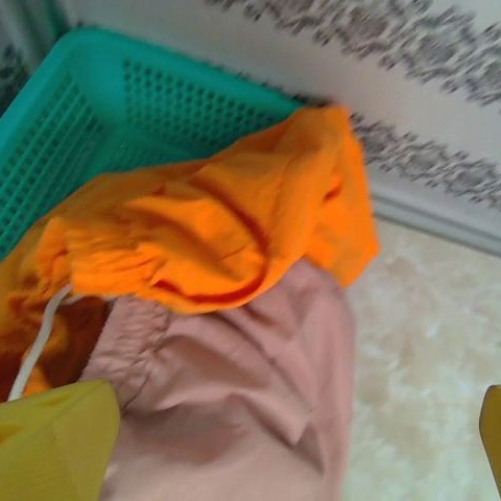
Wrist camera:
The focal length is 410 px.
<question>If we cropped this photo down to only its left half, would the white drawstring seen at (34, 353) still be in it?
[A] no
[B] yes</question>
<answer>B</answer>
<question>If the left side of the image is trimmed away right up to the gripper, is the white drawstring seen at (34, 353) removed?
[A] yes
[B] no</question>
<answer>A</answer>
